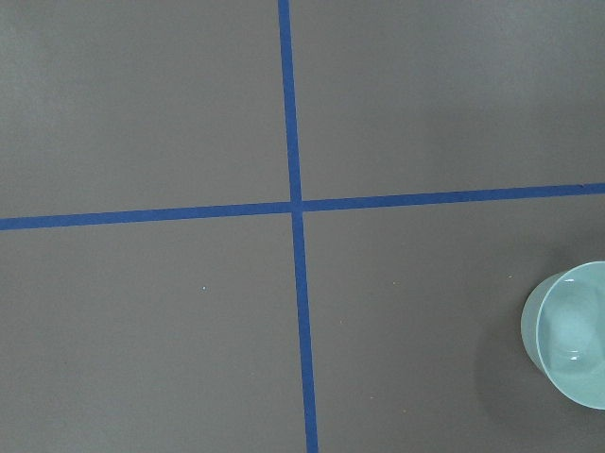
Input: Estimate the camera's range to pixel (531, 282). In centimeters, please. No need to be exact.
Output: 41
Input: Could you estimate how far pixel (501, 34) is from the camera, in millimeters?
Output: 418
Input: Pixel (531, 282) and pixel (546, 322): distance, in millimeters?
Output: 38
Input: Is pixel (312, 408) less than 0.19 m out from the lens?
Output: no
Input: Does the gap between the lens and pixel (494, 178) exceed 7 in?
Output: yes
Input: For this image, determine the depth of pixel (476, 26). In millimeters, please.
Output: 418
